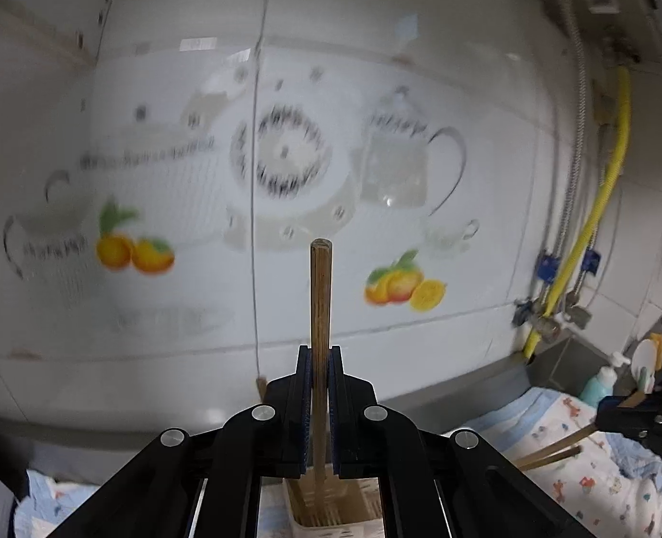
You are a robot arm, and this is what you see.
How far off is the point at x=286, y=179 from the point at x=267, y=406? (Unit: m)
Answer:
0.167
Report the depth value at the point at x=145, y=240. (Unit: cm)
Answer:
18.6
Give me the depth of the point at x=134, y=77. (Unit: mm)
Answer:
138
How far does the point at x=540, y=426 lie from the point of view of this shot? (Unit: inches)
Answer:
15.3
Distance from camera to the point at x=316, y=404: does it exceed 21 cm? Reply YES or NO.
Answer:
NO.
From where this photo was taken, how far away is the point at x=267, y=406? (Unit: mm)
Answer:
81
